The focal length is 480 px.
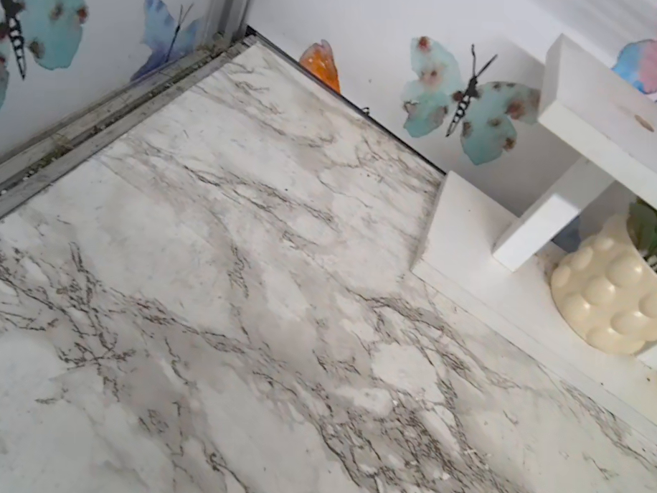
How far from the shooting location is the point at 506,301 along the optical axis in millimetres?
417

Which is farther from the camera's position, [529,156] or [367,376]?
[529,156]

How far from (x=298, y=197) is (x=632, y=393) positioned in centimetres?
32.3

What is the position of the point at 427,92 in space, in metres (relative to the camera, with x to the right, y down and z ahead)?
(0.103, -0.151, 0.527)

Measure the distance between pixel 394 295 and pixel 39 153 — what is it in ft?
0.92

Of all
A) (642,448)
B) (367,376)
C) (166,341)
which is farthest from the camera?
(642,448)

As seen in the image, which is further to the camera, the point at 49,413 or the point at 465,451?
the point at 465,451

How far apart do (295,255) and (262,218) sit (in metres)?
0.04

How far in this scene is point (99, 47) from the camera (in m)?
0.42

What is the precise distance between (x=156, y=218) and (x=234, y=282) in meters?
0.07

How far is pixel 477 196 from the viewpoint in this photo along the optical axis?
499mm

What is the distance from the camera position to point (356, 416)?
12.04 inches

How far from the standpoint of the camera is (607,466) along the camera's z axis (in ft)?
1.23

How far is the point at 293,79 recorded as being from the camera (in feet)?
1.70

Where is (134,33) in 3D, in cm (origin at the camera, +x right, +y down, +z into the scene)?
(-18.4, -18.7, 45.7)

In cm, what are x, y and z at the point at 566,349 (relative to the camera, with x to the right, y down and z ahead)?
(20.0, 8.3, 41.4)

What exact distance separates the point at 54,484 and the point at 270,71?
1.338 ft

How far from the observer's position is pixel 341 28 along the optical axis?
0.52 m

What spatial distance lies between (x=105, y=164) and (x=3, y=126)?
3.93 inches

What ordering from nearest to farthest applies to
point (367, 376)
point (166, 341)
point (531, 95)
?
point (166, 341) < point (367, 376) < point (531, 95)

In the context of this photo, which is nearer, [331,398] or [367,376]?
[331,398]

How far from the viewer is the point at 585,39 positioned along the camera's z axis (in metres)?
0.46

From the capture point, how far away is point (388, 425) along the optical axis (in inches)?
12.30
